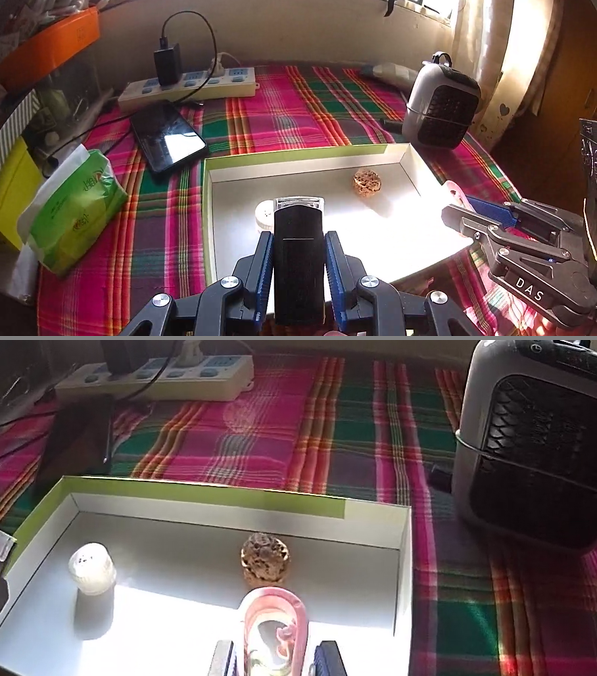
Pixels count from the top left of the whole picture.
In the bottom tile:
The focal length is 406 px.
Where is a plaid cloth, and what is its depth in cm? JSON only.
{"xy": [571, 635], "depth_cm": 18.6}
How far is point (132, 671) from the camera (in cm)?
19.6
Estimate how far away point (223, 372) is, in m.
0.392
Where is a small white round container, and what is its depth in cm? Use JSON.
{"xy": [90, 567], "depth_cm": 22.3}
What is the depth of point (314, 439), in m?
0.333
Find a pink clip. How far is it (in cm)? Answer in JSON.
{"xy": [299, 638], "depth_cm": 11.5}
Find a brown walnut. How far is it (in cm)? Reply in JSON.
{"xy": [266, 557], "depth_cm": 20.9}
